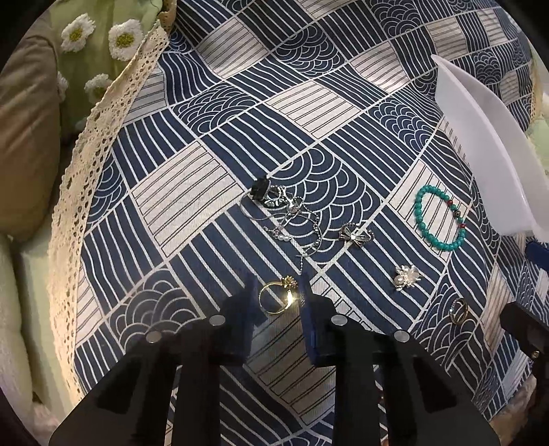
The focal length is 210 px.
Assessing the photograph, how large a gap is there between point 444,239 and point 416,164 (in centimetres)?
7.4

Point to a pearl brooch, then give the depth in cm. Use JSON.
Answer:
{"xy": [407, 276], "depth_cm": 11.9}

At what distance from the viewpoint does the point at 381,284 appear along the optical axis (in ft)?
0.405

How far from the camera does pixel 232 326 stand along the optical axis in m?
0.074

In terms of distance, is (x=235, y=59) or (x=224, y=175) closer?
(x=224, y=175)

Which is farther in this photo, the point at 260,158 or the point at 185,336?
the point at 260,158

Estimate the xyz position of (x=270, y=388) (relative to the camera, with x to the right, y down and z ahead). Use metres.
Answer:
(-0.002, 0.097, 0.101)

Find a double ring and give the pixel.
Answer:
(460, 310)

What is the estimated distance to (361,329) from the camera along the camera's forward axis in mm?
72

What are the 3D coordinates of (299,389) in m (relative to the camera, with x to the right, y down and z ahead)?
(0.015, 0.098, 0.101)

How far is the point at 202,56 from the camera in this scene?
0.632 ft

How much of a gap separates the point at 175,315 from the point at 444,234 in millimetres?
211

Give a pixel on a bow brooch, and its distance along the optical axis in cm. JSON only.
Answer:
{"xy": [355, 235], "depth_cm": 13.5}

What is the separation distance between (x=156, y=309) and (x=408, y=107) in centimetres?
32.4

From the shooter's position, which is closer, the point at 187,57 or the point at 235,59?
the point at 187,57

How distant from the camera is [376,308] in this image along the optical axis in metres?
0.118

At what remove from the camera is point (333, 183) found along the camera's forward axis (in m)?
0.149

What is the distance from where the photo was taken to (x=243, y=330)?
0.073m

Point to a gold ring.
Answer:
(277,297)

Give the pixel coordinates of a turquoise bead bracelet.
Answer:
[439, 218]

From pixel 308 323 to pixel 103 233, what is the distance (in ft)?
0.552

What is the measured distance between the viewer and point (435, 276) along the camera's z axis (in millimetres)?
122
